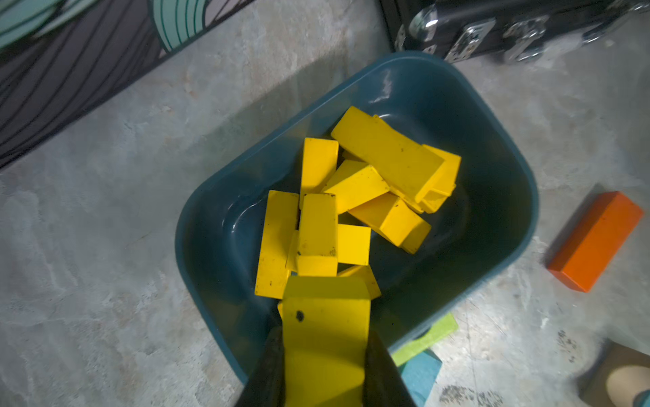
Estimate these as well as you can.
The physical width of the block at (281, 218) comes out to 1.0 inches.
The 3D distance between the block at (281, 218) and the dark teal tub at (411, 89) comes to 6.1 inches.
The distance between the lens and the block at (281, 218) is 8.2 inches.
